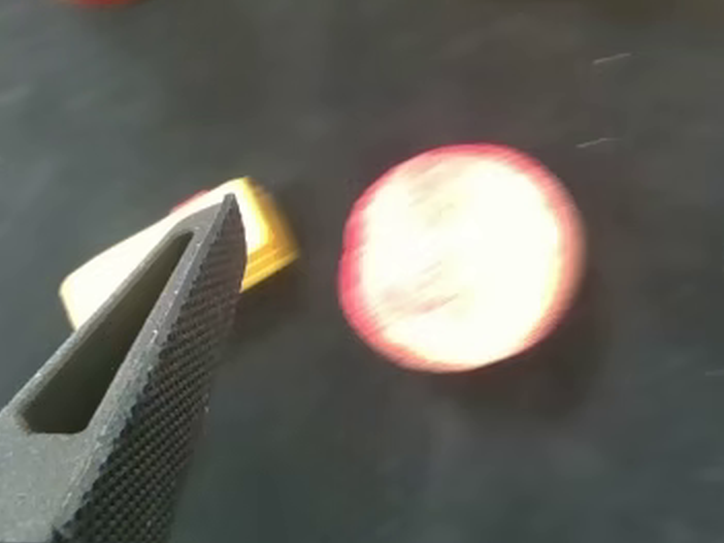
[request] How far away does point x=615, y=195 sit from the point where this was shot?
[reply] 23.1 cm.
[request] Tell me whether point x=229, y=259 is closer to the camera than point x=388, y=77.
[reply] Yes.
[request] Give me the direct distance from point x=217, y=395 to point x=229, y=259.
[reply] 14.2 cm.
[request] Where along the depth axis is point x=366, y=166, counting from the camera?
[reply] 25.2 cm.
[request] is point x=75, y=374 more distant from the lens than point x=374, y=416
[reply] No.
